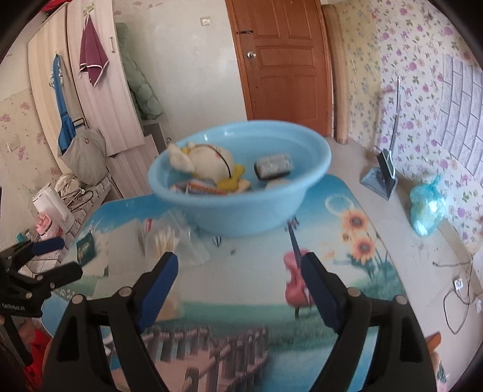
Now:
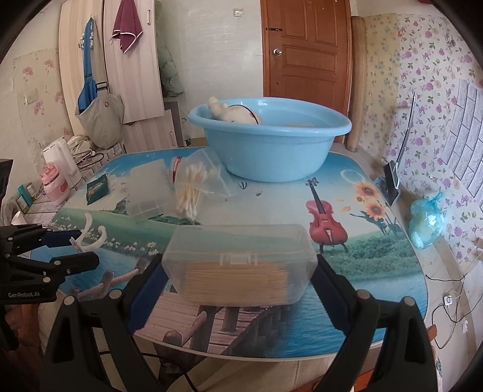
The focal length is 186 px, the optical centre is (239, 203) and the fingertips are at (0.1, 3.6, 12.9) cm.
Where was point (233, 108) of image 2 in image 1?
[196, 150]
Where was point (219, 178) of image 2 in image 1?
[189, 243]
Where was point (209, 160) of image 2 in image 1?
[177, 224]
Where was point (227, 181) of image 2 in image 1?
[197, 246]
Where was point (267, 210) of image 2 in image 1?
[241, 272]
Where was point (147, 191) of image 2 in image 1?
[125, 263]
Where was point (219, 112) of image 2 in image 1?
[179, 164]
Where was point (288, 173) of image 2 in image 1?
[264, 223]
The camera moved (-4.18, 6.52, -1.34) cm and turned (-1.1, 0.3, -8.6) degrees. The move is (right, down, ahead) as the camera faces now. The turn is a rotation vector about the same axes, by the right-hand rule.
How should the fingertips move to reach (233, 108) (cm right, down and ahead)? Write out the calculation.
Same point in image 1: (196, 150)
Lens distortion: too large to triangulate
Depth by eye ≈ 28.2 cm
Right of the camera ≈ -1.0 cm
Down from the camera ≈ -16.0 cm
Offset = (right, down, depth) - fingertips = (-1.0, -16.0, 28.2) - (0.1, 3.6, 12.9) = (-1.1, -19.6, 15.3) cm
Between the fingers? no
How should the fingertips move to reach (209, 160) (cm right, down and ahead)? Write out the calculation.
Same point in image 1: (177, 224)
Lens distortion: small
Corrected for the turn = (177, 224) rotated by (1.1, -0.3, 8.6) degrees = (174, 211)
Shift in y = 211 - 160 = 51 px
Pixels from centre = 211 - 203 = 8 px
Depth = (focal length × move down - pixels from centre × move ahead) / shift = (186 × 6.52 - 8 × (-1.34)) / 51 = (1212.72 - (-10.72)) / 51 = 1223.44 / 51 = 24.0 cm
Right of the camera ≈ -3.9 cm
Down from the camera ≈ -5.7 cm
Offset = (right, down, depth) - fingertips = (-3.9, -5.7, 24.0) - (0.1, 3.6, 12.9) = (-4.0, -9.3, 11.1) cm
Between the fingers? no
